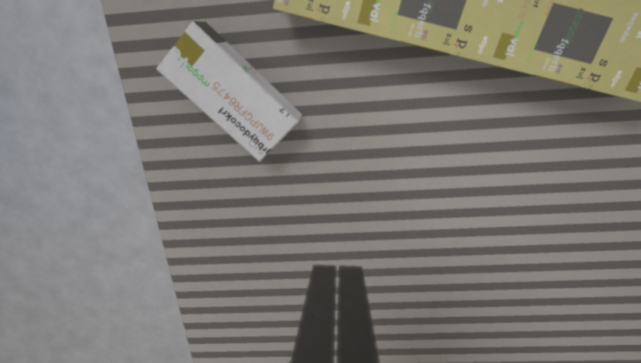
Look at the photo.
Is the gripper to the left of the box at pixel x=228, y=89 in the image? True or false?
false
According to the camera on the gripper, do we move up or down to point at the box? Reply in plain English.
Looks like up.
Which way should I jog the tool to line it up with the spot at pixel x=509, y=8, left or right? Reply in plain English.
Right.
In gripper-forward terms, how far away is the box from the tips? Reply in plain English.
Estimated 11.3 centimeters.
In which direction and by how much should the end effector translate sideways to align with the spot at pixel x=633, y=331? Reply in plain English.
Should be 20.4 centimeters right.
